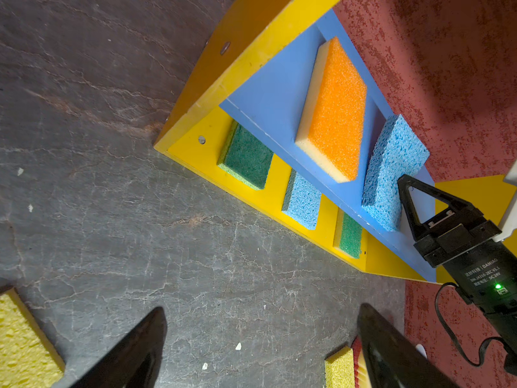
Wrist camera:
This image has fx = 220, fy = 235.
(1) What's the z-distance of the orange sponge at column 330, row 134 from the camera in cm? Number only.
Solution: 19
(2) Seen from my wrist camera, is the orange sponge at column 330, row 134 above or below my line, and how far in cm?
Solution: up by 5
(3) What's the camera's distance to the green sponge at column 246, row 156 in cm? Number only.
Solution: 29
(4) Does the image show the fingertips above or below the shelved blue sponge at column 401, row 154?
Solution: below
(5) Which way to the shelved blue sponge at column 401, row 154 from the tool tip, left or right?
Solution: right
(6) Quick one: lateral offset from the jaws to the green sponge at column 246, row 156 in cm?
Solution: left by 2
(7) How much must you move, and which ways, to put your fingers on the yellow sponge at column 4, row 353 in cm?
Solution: left by 18 / down by 8 / forward by 3
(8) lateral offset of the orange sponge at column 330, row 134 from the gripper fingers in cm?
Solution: right by 6
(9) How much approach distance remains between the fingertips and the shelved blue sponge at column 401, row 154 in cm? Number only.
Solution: 20
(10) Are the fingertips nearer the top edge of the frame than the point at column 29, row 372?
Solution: yes
